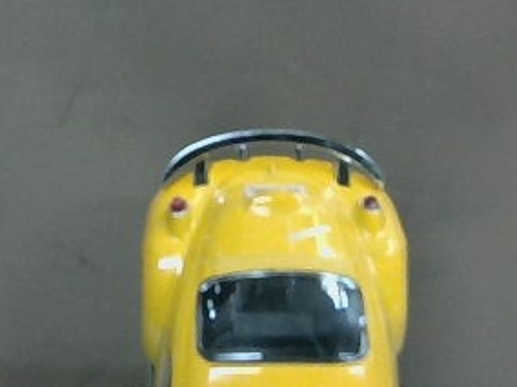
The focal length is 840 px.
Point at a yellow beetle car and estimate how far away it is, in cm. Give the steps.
Location: (273, 244)
Endpoints: (146, 351), (397, 351)
Size in pixels = 397 - 146 = 251 px
True size ~ 4.2 cm
Depth = focal length * true size / size in pixels = 840 * 4.2 / 251 = 14.1 cm
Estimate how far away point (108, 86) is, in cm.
18.3
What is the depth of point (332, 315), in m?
0.134
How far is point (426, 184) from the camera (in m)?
0.188
